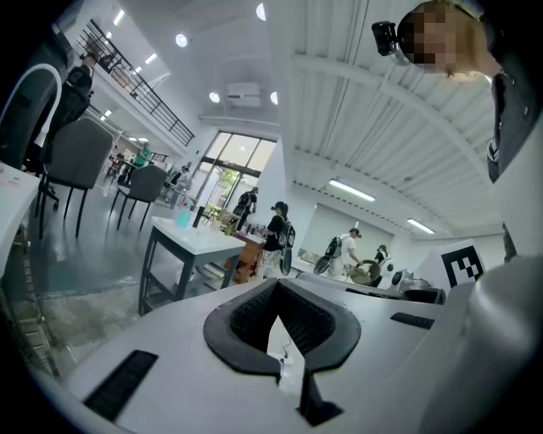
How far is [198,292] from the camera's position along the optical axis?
101.9 cm

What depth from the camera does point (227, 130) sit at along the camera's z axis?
5748 millimetres

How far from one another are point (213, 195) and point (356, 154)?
5.265 m

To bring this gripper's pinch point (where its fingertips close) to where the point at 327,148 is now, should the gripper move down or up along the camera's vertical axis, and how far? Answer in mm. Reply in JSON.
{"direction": "up", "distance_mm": 1369}

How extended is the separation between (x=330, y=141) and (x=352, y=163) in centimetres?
69.6

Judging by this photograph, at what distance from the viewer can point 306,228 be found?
4.346m

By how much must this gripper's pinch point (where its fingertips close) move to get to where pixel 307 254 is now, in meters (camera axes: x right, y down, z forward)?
(1.084, 1.311, 4.108)

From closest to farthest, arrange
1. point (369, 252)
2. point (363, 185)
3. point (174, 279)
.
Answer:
point (174, 279), point (363, 185), point (369, 252)

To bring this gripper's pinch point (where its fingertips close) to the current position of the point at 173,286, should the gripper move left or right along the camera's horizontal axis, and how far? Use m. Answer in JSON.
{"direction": "left", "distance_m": 0.621}

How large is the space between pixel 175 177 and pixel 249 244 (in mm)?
4755

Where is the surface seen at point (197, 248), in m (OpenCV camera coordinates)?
(-0.358, 0.156, 0.528)

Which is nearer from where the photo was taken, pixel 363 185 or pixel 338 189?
pixel 363 185

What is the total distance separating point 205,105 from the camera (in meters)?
4.831

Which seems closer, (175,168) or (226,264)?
(226,264)

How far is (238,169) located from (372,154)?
479.9cm

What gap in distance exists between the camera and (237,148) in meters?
5.522

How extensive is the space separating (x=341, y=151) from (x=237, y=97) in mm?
4363

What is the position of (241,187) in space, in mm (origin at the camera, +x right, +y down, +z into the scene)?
(-1394, -1111, 5110)

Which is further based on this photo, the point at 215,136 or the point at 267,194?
the point at 215,136

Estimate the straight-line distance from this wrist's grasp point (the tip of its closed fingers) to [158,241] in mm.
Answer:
826

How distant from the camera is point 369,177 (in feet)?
8.056

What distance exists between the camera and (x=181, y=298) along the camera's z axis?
515 millimetres

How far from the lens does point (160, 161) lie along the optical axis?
5127 millimetres

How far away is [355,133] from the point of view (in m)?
1.652

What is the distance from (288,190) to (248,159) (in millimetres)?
2385

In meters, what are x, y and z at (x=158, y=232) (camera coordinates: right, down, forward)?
(-0.661, 0.101, 0.576)

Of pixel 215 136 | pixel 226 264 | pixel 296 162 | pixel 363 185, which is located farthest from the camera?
pixel 215 136
